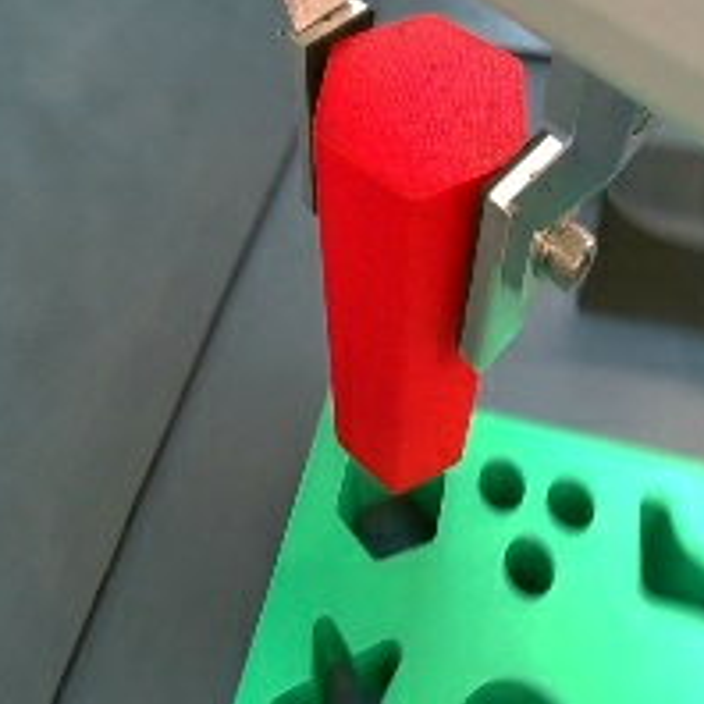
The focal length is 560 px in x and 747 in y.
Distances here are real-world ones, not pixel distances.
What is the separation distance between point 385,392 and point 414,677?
0.119m

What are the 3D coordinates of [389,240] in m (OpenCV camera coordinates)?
(0.008, -0.018, 0.118)

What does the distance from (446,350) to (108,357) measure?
25.3cm

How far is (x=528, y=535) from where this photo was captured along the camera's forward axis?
0.246 meters

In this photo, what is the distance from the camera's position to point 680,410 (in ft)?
1.065

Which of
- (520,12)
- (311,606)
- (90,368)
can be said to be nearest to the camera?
(520,12)

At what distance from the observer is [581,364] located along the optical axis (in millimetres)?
347

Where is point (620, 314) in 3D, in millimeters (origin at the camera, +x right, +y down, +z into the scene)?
(178, -19, 362)

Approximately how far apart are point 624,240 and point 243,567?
0.263 metres

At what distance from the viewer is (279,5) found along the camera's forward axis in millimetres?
512

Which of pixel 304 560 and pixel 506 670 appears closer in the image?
pixel 506 670

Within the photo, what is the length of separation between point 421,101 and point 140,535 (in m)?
0.270

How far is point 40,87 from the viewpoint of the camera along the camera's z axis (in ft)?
1.116

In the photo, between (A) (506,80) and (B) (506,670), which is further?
(B) (506,670)

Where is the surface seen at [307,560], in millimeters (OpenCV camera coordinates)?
(-20, 71, 252)

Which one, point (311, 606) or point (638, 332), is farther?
point (638, 332)

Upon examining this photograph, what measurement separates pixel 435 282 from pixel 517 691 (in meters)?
0.162

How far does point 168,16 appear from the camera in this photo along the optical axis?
0.422 metres

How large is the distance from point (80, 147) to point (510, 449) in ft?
0.948

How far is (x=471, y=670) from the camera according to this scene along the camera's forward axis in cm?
22.1

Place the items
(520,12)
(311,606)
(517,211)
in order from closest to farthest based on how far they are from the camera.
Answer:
1. (520,12)
2. (517,211)
3. (311,606)

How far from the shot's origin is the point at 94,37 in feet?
1.227

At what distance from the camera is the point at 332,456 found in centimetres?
27.7
